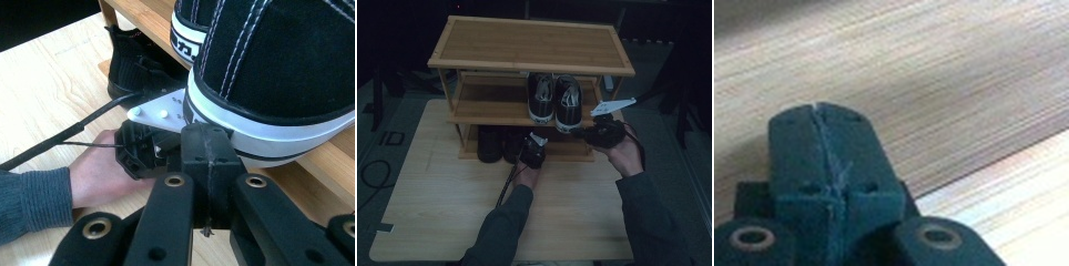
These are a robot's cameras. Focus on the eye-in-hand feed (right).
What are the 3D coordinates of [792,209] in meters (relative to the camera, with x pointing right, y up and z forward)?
(-0.014, -0.011, 0.075)

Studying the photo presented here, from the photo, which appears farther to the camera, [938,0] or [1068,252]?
[938,0]

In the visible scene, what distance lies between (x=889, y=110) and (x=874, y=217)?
0.06 meters

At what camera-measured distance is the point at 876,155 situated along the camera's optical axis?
3.37 inches

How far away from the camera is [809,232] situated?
0.08 metres

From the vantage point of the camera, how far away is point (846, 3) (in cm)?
14.7

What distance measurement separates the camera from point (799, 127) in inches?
3.57

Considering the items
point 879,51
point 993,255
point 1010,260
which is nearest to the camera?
point 993,255

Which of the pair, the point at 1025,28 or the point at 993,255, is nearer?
the point at 993,255

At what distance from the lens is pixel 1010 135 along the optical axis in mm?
134

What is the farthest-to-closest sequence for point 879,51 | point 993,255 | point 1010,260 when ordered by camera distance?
1. point 879,51
2. point 1010,260
3. point 993,255

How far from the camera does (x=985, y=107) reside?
0.449 ft

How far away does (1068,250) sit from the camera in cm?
12.3

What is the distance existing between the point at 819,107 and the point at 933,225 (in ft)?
0.10

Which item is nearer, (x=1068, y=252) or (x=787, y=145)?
(x=787, y=145)

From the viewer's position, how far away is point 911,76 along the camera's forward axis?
13.8 cm

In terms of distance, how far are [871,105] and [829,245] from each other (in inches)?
2.27

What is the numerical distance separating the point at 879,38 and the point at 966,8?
27 mm

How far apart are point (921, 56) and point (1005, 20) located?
0.03 meters

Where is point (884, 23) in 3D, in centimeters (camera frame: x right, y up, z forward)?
(-0.2, 2.9, 14.6)

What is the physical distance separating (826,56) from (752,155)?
1.35 inches

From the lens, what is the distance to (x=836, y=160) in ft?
0.27

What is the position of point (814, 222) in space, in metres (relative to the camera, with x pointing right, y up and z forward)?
(-0.011, -0.013, 0.076)
